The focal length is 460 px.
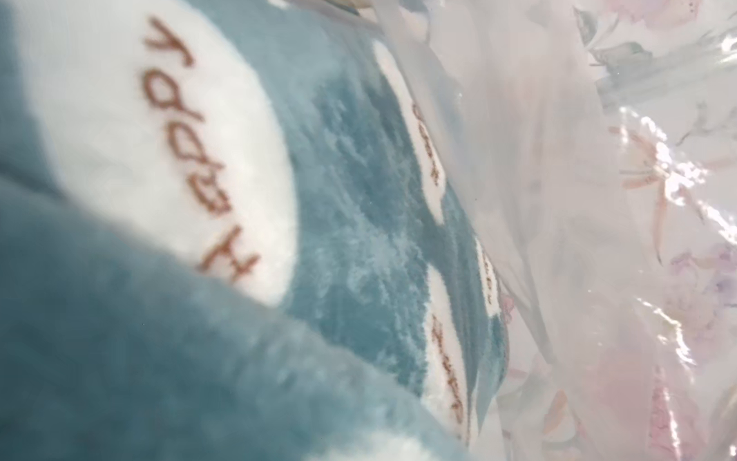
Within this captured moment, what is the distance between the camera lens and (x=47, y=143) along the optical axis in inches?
2.45

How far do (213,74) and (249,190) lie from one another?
1.8 centimetres

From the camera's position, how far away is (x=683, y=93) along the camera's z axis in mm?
628

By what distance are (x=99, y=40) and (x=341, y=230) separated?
0.047m

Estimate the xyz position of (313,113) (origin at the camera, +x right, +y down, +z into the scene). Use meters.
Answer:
(-0.010, -0.022, 0.103)

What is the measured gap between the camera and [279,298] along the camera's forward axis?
0.263 ft

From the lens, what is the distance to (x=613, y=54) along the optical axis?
2.086 ft

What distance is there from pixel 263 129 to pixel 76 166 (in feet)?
0.103

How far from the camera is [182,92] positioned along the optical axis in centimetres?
7.6

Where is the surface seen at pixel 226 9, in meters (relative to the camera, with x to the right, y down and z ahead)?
(-0.023, -0.035, 0.089)

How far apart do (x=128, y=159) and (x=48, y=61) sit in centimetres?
1.3

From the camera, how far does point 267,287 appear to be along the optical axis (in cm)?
7.9

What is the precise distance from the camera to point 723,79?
23.90 inches

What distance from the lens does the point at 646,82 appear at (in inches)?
25.62

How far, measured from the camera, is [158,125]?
7.2cm

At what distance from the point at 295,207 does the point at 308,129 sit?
18mm

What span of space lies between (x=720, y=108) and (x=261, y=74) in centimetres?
72.5

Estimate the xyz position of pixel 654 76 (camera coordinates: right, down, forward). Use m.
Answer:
(0.416, -0.208, 0.644)
